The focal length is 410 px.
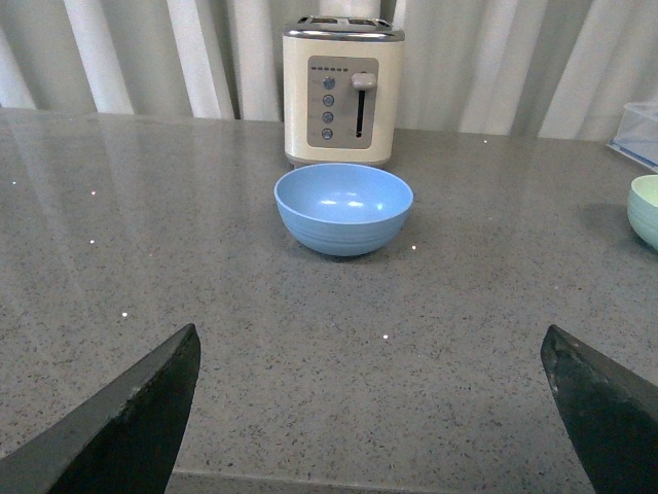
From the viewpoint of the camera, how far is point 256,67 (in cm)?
74.5

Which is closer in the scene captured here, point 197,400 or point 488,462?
point 488,462

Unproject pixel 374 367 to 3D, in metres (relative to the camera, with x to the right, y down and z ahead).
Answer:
(0.032, 0.079, 0.284)

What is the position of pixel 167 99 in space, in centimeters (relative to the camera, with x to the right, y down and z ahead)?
(-32.0, -30.4, 80.9)

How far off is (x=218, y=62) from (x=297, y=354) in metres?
0.648

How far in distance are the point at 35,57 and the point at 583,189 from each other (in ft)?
3.227

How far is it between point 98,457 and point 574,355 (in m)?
0.093

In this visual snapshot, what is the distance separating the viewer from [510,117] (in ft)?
2.489

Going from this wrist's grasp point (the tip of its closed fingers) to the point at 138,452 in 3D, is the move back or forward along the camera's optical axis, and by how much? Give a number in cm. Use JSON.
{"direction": "back", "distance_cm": 2.8}

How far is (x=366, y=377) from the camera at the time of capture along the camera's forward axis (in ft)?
0.907

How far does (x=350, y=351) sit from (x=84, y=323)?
0.662 feet

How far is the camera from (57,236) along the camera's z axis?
417mm

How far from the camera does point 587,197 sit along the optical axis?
0.546 meters

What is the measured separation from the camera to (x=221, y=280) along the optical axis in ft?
1.186

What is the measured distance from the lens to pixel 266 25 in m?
0.708

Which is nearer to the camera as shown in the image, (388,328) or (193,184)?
(388,328)

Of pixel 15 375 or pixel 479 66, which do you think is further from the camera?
pixel 479 66

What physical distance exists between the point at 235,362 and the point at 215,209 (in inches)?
9.48

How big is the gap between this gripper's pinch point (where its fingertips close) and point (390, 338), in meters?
0.214

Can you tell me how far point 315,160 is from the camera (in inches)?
21.59

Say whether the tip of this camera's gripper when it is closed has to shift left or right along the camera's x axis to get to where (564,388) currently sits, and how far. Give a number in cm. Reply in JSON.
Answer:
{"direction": "right", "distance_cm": 4.4}

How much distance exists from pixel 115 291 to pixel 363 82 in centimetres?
34.4

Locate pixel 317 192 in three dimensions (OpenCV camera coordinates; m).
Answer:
(-0.012, -0.065, 0.446)

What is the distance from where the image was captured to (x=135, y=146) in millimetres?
662

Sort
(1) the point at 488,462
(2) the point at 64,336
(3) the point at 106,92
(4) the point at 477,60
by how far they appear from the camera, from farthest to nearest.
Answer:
1. (3) the point at 106,92
2. (4) the point at 477,60
3. (2) the point at 64,336
4. (1) the point at 488,462

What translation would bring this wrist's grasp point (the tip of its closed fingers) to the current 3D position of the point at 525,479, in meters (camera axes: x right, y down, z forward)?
(0.098, 0.101, 0.119)

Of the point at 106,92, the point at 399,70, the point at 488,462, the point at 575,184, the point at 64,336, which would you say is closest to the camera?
the point at 488,462
